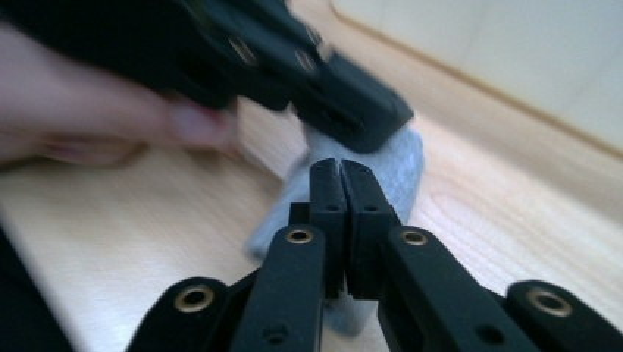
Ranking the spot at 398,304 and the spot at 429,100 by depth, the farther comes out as the spot at 429,100.
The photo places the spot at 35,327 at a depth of 11.5 centimetres.
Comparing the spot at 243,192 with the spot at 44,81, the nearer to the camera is the spot at 44,81.
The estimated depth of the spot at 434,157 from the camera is 16.0 centimetres.
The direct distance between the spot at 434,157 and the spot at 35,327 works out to 17.9 centimetres.
